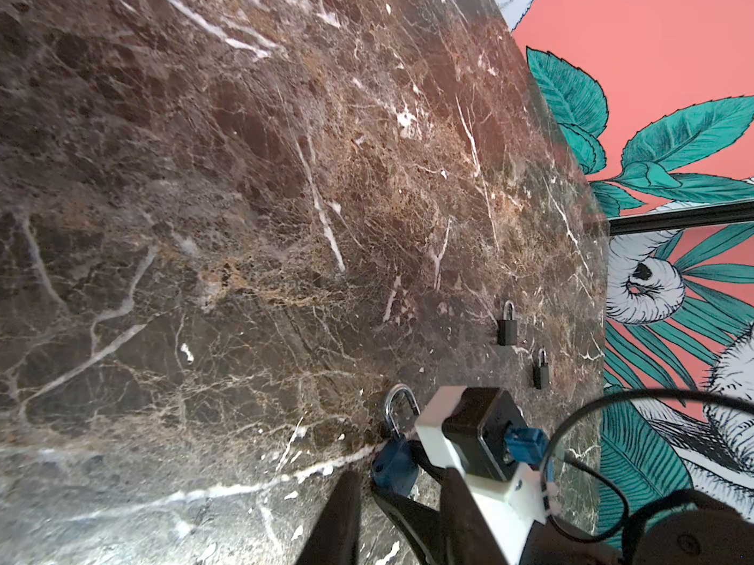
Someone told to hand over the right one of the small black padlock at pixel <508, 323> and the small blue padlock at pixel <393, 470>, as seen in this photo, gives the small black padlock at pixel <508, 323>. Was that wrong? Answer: no
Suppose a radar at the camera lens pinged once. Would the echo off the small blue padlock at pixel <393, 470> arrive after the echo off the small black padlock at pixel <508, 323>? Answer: no
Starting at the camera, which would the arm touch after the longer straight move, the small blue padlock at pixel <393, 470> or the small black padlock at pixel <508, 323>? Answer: the small black padlock
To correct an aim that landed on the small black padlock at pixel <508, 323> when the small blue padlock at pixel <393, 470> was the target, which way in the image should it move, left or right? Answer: left
